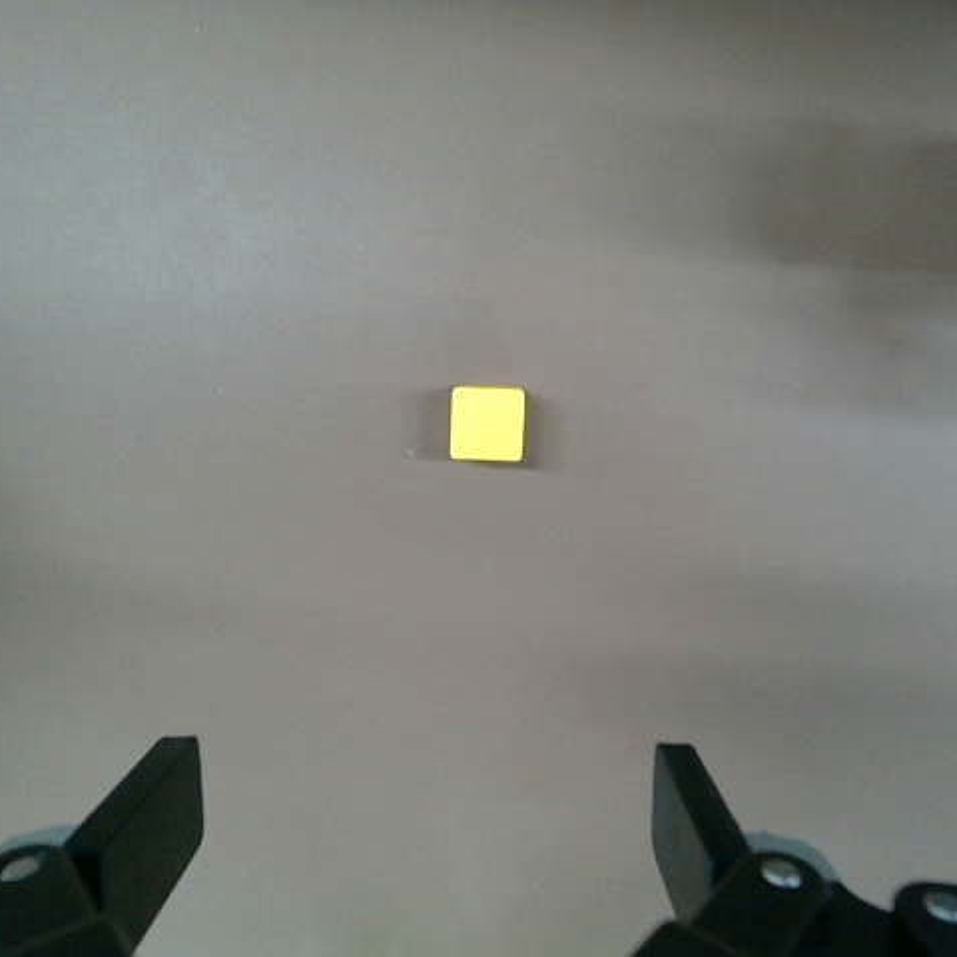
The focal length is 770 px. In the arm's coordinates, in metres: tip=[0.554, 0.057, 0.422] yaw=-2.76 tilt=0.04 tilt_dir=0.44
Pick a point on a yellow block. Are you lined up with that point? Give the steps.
Yellow block: at (487, 413)
Going straight down, the gripper lands at: (489, 493)
Gap right in the image ≈ 0.000 m
Gap up in the image ≈ 0.062 m
Image right, in the arm's axes = (cos(yaw), sin(yaw)) = (cos(-2.76), sin(-2.76)) = (-0.928, -0.372)
Image up, in the arm's axes = (-sin(yaw), cos(yaw)) = (0.372, -0.928)
Move = gap right * image right + gap up * image up = 0.000 * (-0.928, -0.372) + 0.062 * (0.372, -0.928) = (0.023, -0.058) m
Target = tip + move = (0.554, 0.057) + (0.023, -0.058) = (0.577, -0.001) m
Length of the move = sqrt(0.023^2 + (-0.058)^2) = 0.062 m
Lined up (within 0.02 m)? 0.062 >= 0.02, so no
